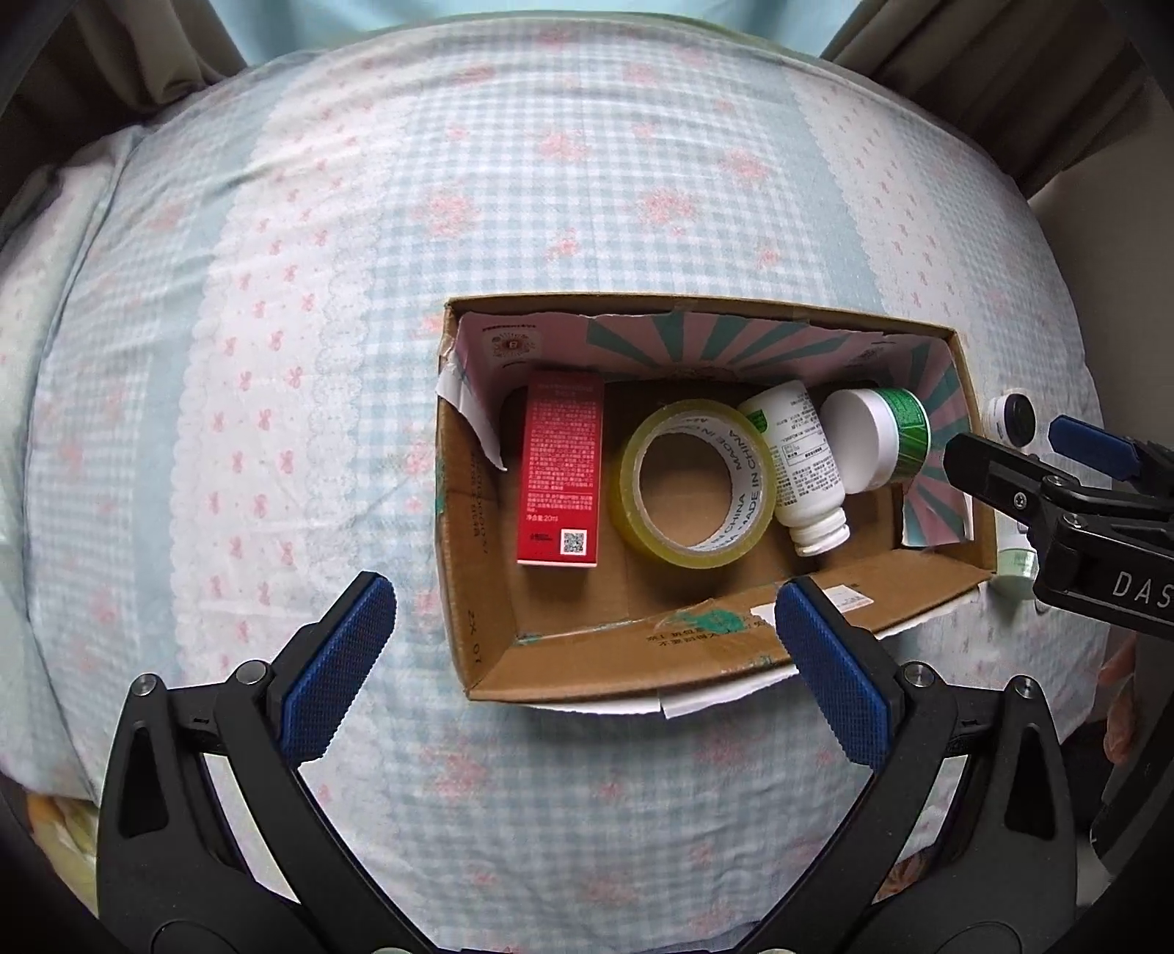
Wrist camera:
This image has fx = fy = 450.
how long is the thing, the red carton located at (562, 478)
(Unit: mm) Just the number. 105
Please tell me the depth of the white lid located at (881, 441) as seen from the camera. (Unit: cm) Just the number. 23.4
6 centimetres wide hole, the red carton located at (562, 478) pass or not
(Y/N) Y.
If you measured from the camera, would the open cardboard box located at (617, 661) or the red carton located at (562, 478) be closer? open cardboard box
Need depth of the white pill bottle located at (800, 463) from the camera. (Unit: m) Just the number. 0.249
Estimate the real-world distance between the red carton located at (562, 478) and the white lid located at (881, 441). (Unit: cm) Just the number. 19.3
